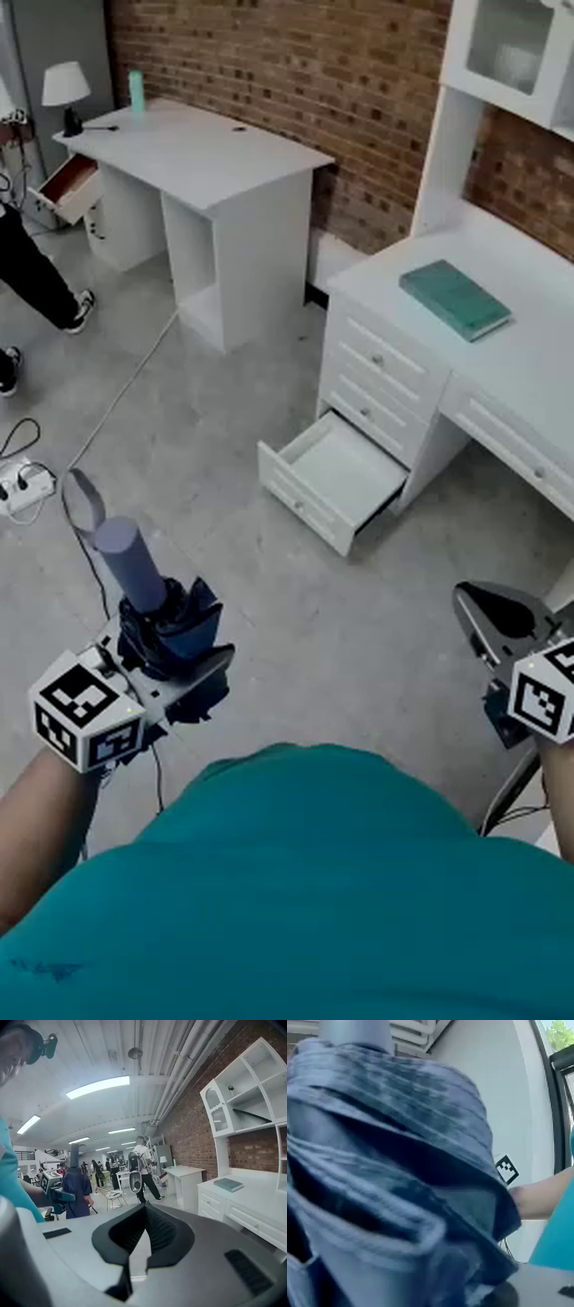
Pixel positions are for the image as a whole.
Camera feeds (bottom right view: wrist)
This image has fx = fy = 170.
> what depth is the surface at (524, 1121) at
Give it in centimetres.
92.8
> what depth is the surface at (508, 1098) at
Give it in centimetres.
102.8
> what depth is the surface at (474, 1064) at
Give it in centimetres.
128.6
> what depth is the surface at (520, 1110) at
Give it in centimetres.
95.4
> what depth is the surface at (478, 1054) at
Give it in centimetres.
124.6
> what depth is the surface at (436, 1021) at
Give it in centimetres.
147.4
